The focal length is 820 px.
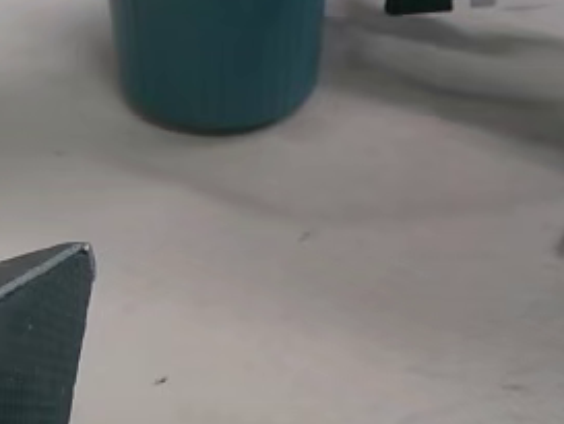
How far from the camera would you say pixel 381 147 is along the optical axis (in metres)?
0.274

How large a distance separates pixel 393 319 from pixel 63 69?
0.165 metres

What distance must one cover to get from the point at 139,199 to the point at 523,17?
7.76 inches

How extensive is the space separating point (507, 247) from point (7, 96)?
0.587ft

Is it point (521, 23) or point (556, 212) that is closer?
point (556, 212)

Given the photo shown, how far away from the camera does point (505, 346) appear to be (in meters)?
0.209

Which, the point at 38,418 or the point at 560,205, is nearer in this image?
the point at 38,418

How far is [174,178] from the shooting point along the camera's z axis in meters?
0.257

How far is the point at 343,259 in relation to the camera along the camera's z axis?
0.759ft

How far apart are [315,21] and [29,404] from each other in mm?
208

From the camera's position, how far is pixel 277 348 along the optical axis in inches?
8.07

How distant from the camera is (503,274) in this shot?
0.755 ft

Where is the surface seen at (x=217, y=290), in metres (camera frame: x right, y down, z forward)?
(-0.017, 0.021, 0.219)

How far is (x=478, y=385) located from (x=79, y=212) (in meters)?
0.124

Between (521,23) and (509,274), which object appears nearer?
(509,274)

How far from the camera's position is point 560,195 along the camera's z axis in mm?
260

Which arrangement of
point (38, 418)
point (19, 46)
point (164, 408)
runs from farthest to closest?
point (19, 46)
point (164, 408)
point (38, 418)

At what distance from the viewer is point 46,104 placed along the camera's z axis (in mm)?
287

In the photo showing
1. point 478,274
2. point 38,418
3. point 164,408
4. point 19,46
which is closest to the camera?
point 38,418

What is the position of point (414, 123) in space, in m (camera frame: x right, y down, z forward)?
(0.046, -0.031, 0.286)

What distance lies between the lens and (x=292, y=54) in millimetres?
268

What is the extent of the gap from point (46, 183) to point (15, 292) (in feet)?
0.592

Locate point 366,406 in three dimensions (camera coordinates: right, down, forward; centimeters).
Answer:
(2.0, 4.6, 19.2)
